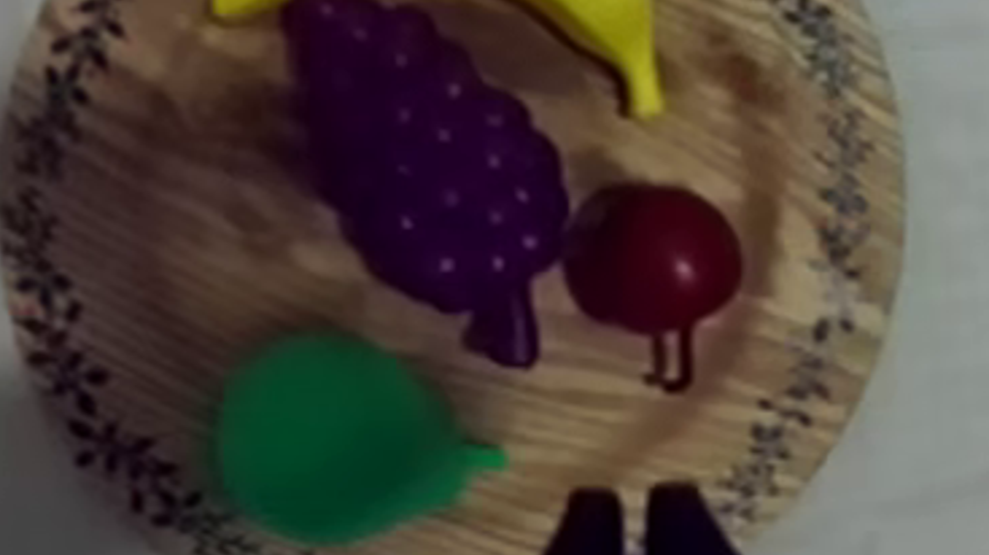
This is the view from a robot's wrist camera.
- I'm wondering whether the grapes at <427, 162> is less wide than 5 centimetres.
= no
